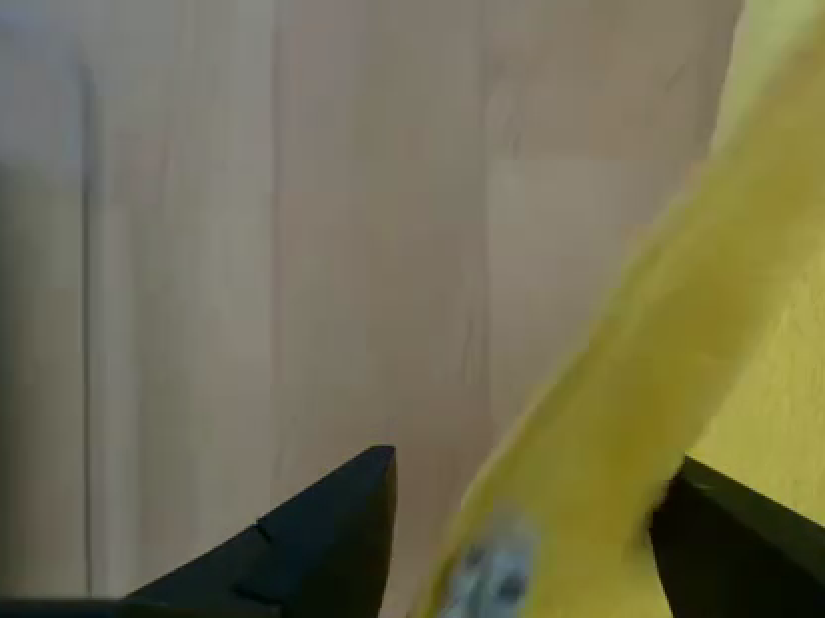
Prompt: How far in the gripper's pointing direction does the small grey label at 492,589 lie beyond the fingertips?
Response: about 1 cm

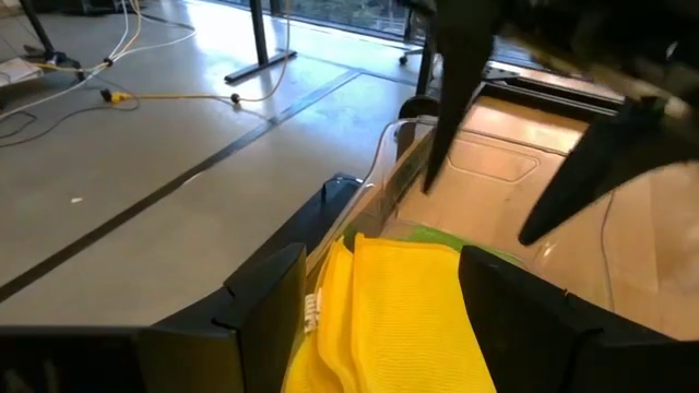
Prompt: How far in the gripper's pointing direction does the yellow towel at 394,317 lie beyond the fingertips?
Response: about 8 cm

